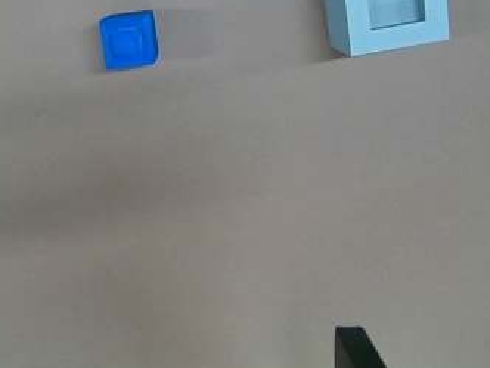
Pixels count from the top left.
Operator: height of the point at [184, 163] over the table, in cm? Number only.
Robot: 0
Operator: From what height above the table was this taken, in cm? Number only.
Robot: 59
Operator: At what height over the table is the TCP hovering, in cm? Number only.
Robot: 45
